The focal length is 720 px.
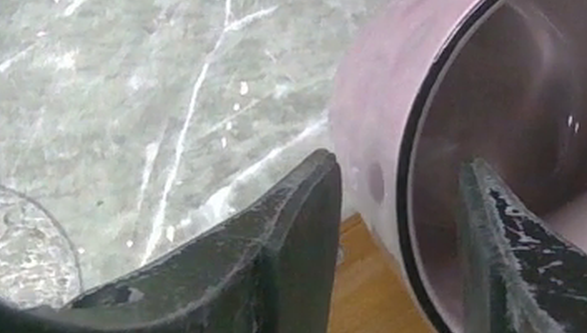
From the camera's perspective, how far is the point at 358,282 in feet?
1.139

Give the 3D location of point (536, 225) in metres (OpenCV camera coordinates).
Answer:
(0.034, 0.009, 0.099)

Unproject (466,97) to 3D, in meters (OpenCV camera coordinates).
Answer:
(0.045, -0.018, 0.182)

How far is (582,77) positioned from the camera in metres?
0.175

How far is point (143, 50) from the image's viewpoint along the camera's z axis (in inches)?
15.57

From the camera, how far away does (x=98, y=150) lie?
389 millimetres

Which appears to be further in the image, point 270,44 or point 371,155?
point 270,44

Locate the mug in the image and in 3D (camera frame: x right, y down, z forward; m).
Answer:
[504, 99], at (0.056, -0.018, 0.184)

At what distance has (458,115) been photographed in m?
0.183

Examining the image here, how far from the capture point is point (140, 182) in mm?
386

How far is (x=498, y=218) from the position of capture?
0.102m

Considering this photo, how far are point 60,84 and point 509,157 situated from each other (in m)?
0.274

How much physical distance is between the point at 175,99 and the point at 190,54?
1.00 inches

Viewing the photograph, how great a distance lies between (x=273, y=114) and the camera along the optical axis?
0.388 metres

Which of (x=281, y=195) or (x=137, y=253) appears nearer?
(x=281, y=195)

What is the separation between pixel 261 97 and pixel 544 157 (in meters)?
0.220

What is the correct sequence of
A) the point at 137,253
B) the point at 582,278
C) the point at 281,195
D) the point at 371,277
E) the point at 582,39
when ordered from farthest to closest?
the point at 137,253
the point at 371,277
the point at 582,39
the point at 281,195
the point at 582,278

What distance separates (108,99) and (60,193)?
5.2 cm
